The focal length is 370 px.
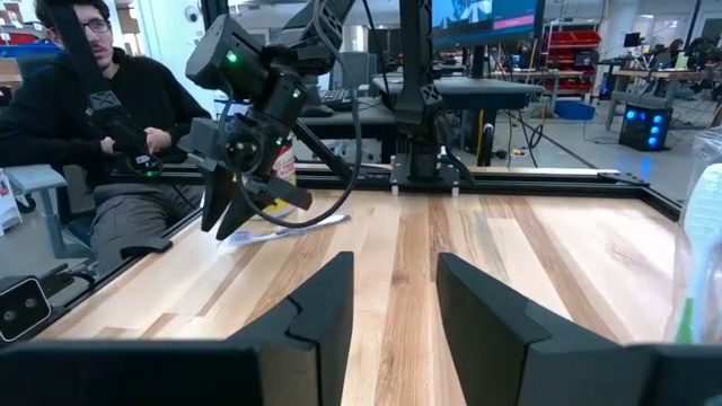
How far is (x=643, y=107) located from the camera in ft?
13.38

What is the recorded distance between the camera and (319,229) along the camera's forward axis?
53.5 centimetres

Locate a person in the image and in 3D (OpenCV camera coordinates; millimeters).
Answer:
[78,124], at (-912, -255, 1169)

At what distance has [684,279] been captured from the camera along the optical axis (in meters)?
0.15

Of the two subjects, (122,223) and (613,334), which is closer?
(613,334)

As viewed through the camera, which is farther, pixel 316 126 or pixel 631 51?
pixel 631 51

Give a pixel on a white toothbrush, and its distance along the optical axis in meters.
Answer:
(287, 229), 0.532 meters

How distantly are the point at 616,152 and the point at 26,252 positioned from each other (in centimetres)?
524.4

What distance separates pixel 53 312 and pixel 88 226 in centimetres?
115.4

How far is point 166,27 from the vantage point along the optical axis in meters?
3.66

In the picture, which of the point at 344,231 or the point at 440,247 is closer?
the point at 440,247

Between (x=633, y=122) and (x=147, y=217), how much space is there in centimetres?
500.7

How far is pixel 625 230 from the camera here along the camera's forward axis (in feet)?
1.67

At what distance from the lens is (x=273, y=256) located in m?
0.46

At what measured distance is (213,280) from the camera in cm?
41.4

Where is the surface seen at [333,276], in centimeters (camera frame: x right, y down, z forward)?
(-0.6, 1.7, 8.6)

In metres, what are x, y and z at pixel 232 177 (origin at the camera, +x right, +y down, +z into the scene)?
(-0.157, -0.032, 0.447)

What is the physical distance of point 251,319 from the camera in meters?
0.35

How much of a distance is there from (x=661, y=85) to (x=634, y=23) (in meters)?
0.85
